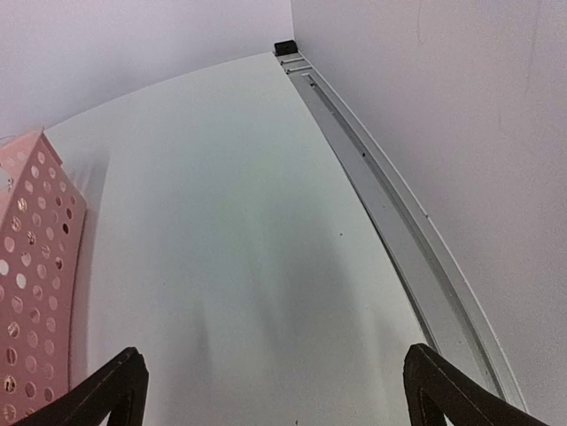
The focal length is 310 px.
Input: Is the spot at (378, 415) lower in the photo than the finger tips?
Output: Yes
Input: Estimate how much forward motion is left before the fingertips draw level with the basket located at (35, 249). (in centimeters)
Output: 6.4 cm
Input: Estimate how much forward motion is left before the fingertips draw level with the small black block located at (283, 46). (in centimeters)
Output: 40.2 cm
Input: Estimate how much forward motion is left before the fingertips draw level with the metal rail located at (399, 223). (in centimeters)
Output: 12.6 cm
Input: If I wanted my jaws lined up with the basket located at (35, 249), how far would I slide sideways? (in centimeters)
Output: Left by 15.0 cm
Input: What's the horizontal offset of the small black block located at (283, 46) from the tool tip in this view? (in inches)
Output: Right by 0.6 in
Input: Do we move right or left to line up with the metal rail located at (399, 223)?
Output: Right
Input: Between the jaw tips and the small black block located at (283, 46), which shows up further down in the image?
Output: The jaw tips
